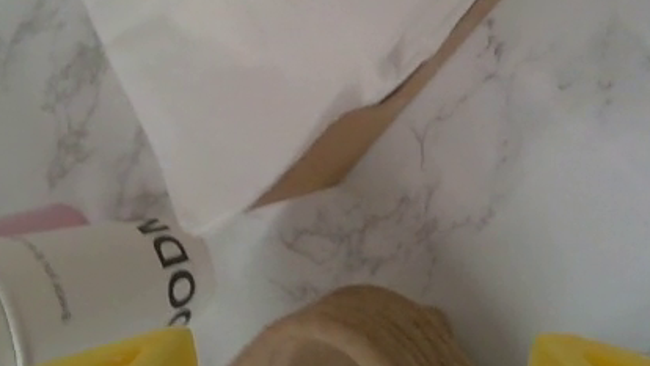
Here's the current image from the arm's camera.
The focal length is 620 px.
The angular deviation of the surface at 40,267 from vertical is 4 degrees.
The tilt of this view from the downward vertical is 40 degrees.
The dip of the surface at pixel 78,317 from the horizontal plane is 84 degrees.
